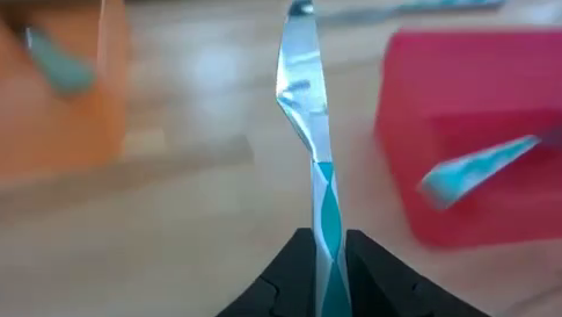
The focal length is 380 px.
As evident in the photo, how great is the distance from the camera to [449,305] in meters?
0.06

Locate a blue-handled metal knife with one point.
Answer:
(313,152)

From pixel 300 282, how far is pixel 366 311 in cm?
2.0

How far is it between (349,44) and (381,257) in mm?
278

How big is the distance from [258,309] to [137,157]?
8.07 inches

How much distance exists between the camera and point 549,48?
0.824ft

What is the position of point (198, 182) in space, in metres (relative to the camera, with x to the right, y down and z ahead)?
(-0.051, 0.015, 0.235)

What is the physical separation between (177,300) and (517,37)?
26.1 centimetres

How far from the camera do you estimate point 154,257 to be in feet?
0.67

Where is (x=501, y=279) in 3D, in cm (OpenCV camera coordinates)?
(12.5, 6.9, 20.4)

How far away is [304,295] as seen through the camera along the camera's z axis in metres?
0.07

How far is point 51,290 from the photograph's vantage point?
0.19m

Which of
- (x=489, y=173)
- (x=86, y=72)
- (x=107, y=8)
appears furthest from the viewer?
(x=107, y=8)

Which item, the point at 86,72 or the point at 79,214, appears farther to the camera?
the point at 79,214

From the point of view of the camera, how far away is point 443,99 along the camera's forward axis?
27.8cm

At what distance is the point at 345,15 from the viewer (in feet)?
1.17

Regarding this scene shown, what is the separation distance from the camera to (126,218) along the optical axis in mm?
217

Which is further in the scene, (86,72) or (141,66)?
(141,66)
